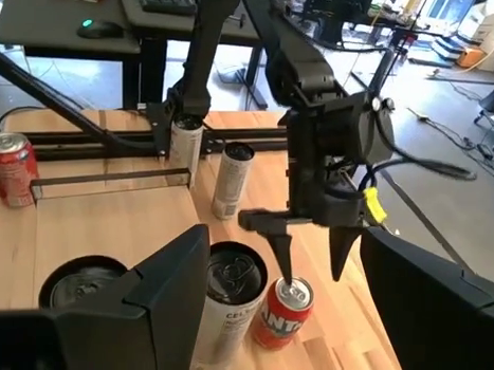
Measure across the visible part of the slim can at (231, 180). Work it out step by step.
Real size ≈ 5.2 cm
Edges: (217, 176), (245, 185)
Size in the image = √((245 − 217)² + (185 − 176)²) = 29 px
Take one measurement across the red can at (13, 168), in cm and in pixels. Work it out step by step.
Real size ≈ 12.6 cm
Edges: (2, 132), (24, 205)
Size in the image = √((24 − 2)² + (205 − 132)²) = 76 px
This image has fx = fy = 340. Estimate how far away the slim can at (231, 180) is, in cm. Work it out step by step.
Depth = focal length × real size ÷ size in the image = 340 × 5.2 ÷ 29 = 61.0 cm
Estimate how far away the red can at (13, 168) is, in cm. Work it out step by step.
Depth = focal length × real size ÷ size in the image = 340 × 12.6 ÷ 76 = 56.4 cm
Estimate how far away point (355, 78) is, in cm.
370.6
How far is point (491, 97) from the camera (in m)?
3.901
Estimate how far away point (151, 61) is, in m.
1.067
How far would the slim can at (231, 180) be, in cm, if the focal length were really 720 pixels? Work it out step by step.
Depth = focal length × real size ÷ size in the image = 720 × 5.2 ÷ 29 = 129.1 cm
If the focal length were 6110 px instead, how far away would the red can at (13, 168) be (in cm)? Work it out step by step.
Depth = focal length × real size ÷ size in the image = 6110 × 12.6 ÷ 76 = 1013.0 cm
